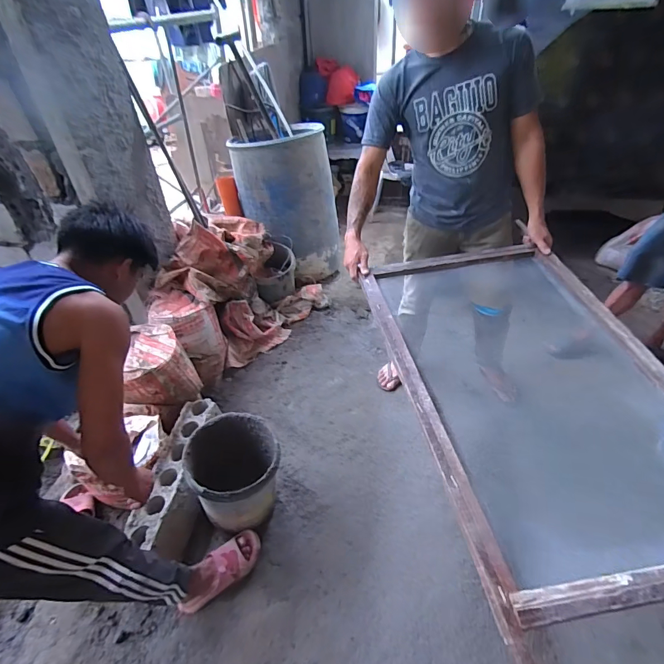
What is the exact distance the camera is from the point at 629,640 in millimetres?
1117

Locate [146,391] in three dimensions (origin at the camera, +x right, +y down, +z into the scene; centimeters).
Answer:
(-69.5, 22.5, 149.6)

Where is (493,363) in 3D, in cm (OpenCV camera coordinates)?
(75.8, 14.8, 187.5)

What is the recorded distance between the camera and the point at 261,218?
7.790 feet

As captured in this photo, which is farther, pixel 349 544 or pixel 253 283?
pixel 253 283

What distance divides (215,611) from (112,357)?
894mm

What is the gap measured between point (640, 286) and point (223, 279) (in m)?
1.906

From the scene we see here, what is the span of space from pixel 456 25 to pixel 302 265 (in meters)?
1.530

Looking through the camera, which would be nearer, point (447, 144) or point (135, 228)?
point (135, 228)

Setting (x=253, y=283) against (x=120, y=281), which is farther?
(x=253, y=283)

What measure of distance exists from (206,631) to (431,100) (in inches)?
67.84

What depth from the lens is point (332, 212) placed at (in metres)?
2.423

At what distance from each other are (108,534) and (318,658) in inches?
26.65

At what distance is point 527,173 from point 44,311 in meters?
1.375

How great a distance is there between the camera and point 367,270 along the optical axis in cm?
130.4

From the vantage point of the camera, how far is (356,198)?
1.342 m

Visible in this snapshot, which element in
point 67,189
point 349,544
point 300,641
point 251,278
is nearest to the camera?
point 300,641

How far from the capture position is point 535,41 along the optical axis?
2114 millimetres

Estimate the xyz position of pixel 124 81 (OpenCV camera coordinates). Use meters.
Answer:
(-0.831, -1.003, 1.598)

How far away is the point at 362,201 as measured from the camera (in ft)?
4.395

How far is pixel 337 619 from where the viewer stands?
1196 millimetres

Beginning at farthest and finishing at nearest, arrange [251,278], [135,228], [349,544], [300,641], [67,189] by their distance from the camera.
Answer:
[251,278] → [67,189] → [349,544] → [300,641] → [135,228]

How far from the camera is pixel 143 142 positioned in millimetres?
1716
